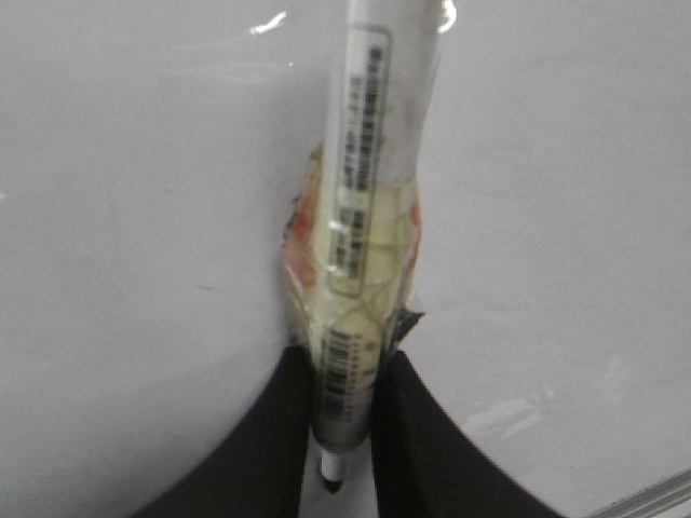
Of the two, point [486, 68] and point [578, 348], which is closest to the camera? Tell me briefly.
The closer one is point [486, 68].

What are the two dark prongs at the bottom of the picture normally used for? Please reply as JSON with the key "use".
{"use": "gripping and holding objects"}

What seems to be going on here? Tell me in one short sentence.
It looks like something is about to be written or drawn on a white surface.

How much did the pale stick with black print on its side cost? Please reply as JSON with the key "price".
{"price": "can't tell from the photo"}

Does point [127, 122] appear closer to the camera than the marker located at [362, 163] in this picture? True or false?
false

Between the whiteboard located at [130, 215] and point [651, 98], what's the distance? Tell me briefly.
Around 11.6 cm.

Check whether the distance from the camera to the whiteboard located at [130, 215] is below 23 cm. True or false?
true

